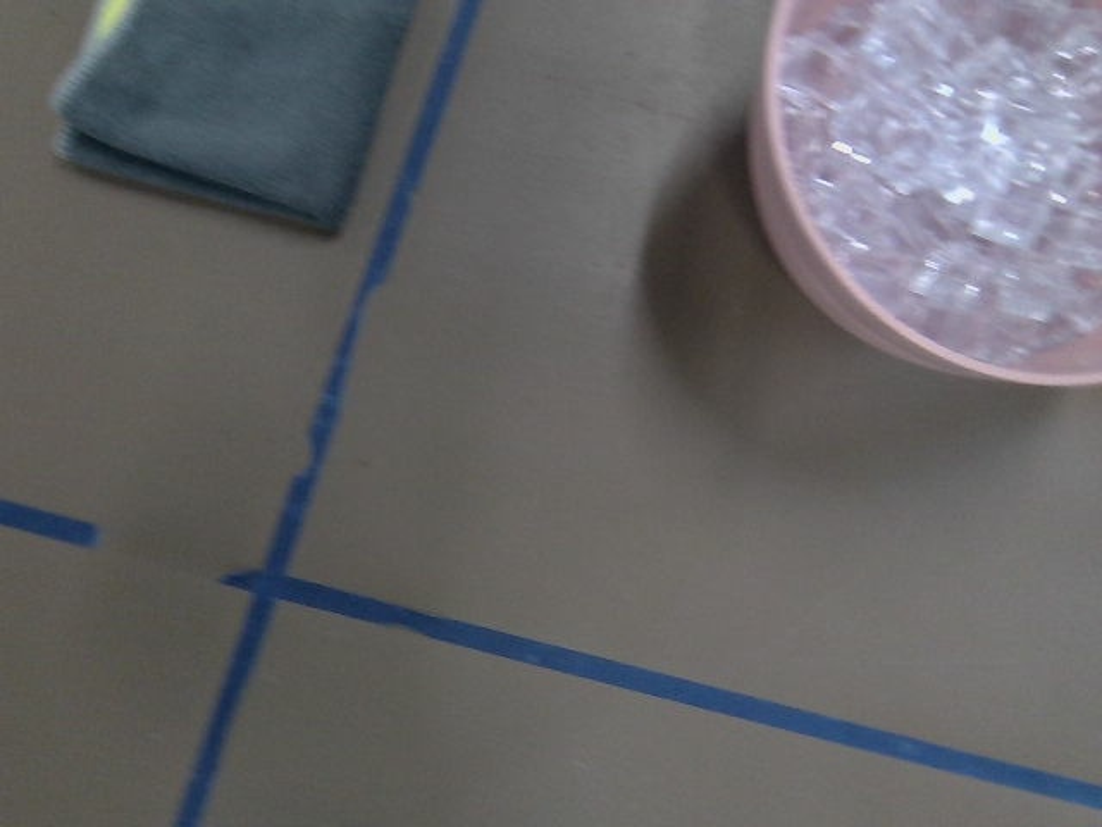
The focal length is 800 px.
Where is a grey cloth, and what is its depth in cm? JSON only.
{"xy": [241, 93], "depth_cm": 32.7}
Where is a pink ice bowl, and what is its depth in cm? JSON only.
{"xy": [941, 164], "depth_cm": 32.9}
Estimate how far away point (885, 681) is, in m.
0.35
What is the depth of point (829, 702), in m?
0.34
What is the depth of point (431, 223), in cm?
33.5
